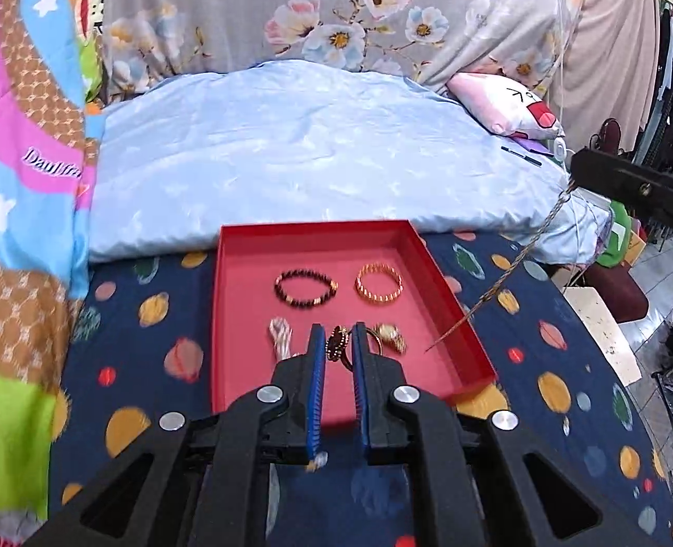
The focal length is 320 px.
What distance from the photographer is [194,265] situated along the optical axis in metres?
0.372

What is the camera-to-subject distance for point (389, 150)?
61.7 cm

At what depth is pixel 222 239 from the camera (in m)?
0.351

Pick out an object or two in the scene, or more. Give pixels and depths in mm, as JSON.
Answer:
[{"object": "red tray", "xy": [447, 299], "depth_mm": 332}]

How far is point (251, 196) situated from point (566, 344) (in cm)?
48.7

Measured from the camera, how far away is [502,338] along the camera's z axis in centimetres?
34.8

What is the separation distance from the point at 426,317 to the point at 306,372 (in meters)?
0.288

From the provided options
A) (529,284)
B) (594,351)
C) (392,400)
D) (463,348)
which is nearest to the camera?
(392,400)

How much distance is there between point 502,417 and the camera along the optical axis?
0.065 meters

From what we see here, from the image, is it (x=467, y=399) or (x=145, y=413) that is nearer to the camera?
(x=145, y=413)

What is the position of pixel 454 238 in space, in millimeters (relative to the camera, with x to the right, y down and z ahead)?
(187, -54, 482)

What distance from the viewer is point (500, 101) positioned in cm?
85.9

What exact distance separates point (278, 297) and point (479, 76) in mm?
1112

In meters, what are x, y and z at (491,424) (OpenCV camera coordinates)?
(0.036, 0.036, 0.063)

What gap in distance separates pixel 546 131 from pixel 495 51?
368mm

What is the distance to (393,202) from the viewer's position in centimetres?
46.4

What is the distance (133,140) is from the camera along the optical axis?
0.516 metres

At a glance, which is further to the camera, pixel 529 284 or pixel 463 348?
pixel 529 284
